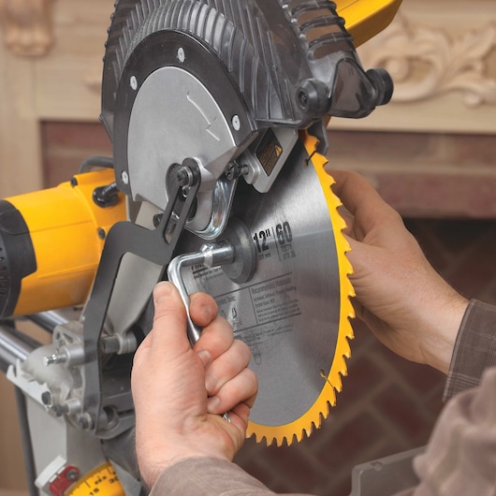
1. longest dimension the circular saw blade
Roughly 0.29 m.
2. Quick one: depth of the circular saw blade?
Roughly 1.23 m.
